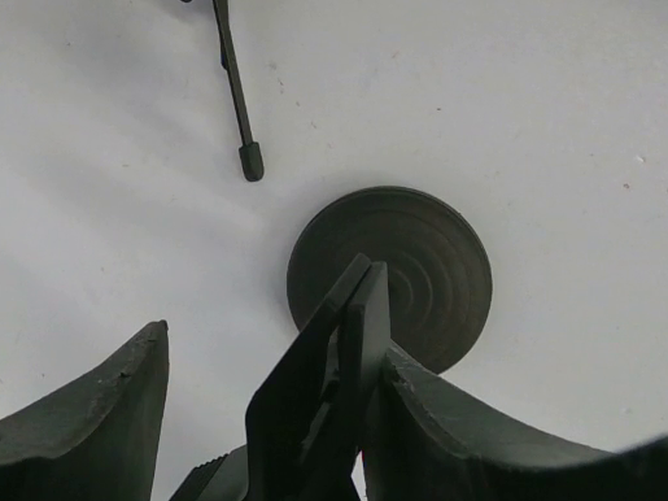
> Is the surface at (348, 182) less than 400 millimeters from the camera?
Yes.
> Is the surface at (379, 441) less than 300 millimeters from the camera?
Yes.
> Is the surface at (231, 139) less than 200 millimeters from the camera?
No.
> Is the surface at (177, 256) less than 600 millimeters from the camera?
Yes.
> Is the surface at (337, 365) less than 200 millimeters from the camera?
Yes.
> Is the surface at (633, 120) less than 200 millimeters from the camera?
No.
